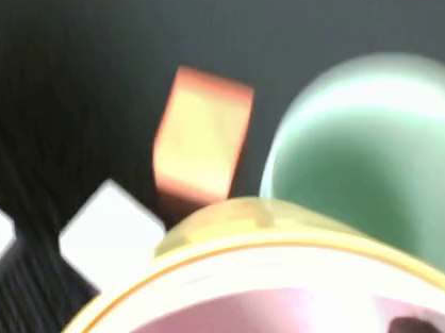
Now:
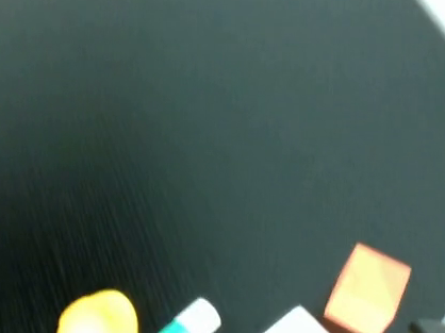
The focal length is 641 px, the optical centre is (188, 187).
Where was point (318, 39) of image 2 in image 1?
out of view
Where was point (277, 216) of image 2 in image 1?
[89, 59]
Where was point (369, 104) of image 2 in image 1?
out of view
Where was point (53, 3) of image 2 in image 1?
out of view
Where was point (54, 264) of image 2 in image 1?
out of view
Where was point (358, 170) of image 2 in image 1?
out of view
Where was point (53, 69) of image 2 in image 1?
out of view
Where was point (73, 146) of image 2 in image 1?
out of view
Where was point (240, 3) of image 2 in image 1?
out of view
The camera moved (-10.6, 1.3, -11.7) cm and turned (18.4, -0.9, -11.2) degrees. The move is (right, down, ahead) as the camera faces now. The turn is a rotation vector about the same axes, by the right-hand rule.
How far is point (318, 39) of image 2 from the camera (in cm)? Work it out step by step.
In image 1: out of view, so can't triangulate
Depth ≈ 56.5 cm
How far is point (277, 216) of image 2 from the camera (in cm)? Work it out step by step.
In image 1: (89, 59)
Lens distortion: small
Corrected for the turn = (89, 59) rotated by (-18.4, 0.9, 11.2) degrees = (107, 250)
Shift in x = 107 - 277 = -170 px
Pixels from centre = 107 - 188 = -81 px
Depth = (focal length × move right - pixels from centre × move ahead) / shift = (641 × (-10.6) - (-81) × (-11.7)) / (-170) = (-6794.6 - 947.7) / (-170) = -7742.3 / (-170) = 45.5 cm
